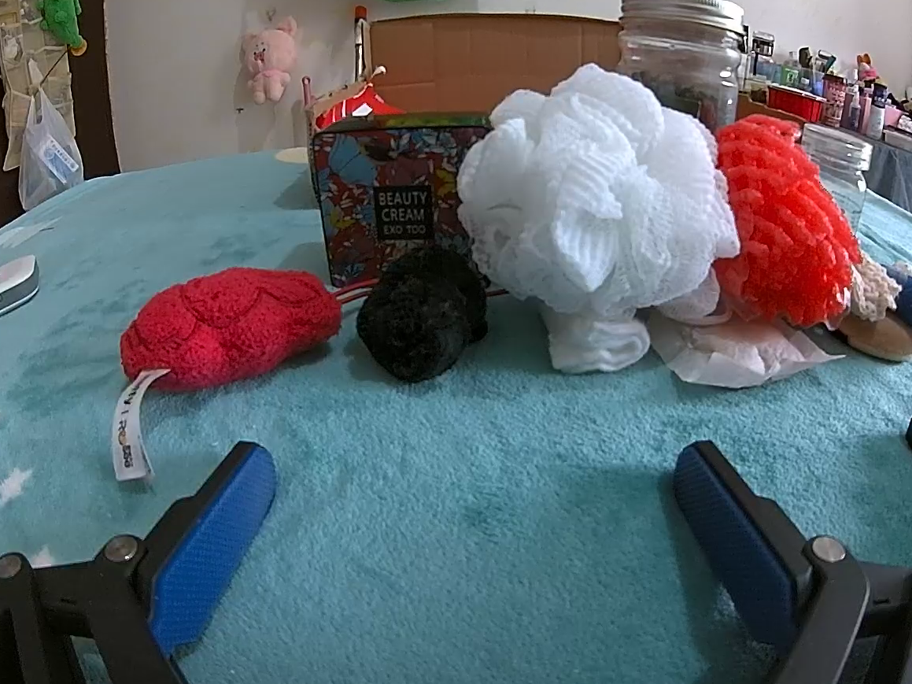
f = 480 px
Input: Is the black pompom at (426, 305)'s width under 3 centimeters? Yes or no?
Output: no
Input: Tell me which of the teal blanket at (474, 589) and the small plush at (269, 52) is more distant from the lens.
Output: the small plush
